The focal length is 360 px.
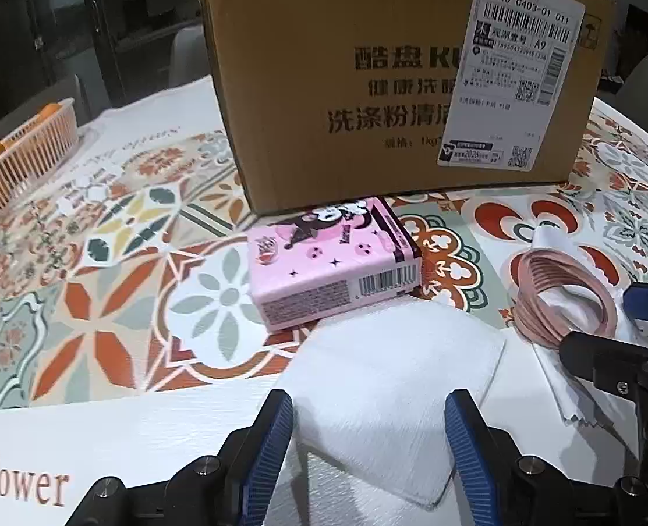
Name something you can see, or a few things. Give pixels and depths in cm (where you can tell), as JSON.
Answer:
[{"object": "band", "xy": [559, 295]}, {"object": "patterned tile cloth", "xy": [82, 272], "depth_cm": 21.3}, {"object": "pink tissue pack", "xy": [329, 260], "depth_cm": 14.3}, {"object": "folded white towel", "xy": [390, 377], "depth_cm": 13.1}, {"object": "tall cardboard box", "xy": [402, 80], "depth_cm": 16.4}]

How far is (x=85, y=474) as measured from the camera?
11.4 centimetres

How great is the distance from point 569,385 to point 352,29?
187mm

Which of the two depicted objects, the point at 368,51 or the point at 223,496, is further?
the point at 368,51

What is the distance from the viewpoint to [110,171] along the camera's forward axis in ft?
1.08

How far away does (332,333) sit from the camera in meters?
0.15

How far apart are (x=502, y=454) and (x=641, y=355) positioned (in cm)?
6.0

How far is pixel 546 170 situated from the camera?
21.3cm

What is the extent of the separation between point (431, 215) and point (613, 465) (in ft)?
0.54

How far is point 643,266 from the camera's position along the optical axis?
0.521 ft

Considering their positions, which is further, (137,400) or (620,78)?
(620,78)

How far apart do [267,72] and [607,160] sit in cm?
31.2

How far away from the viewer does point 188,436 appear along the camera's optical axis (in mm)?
126

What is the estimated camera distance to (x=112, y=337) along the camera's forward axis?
0.17 m

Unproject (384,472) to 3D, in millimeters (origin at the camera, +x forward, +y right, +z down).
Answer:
(107, 19, 72)

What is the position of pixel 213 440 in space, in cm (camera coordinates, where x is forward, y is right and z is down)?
(12.4, -4.6, 6.8)

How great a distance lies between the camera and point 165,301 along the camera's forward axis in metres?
0.18
